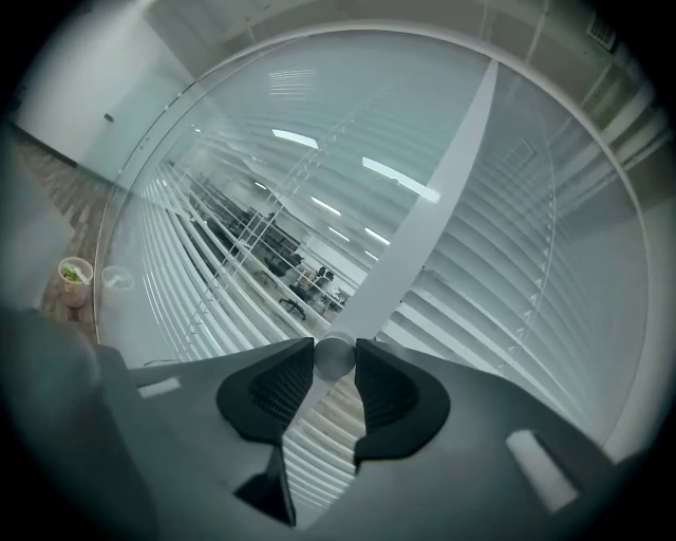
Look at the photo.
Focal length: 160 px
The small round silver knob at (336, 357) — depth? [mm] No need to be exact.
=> Around 103 millimetres
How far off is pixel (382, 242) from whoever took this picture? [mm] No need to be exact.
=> Around 150 millimetres
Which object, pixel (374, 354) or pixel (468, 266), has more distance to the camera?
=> Pixel (468, 266)
